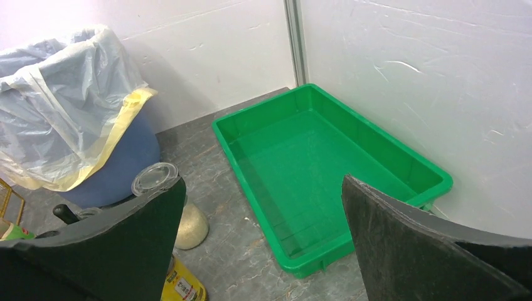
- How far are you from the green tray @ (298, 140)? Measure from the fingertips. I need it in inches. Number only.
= 16.5
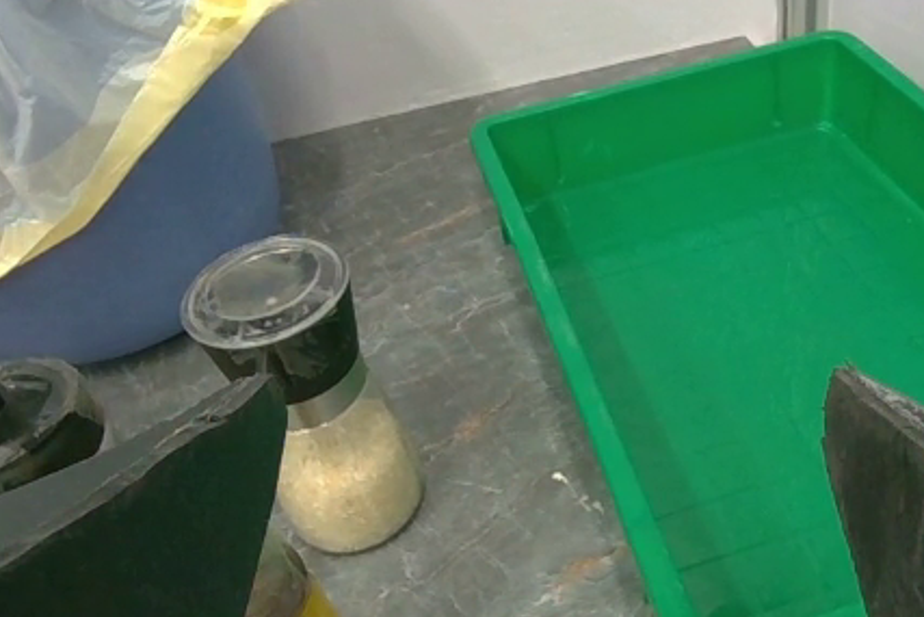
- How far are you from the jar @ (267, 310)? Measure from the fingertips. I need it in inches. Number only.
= 8.4
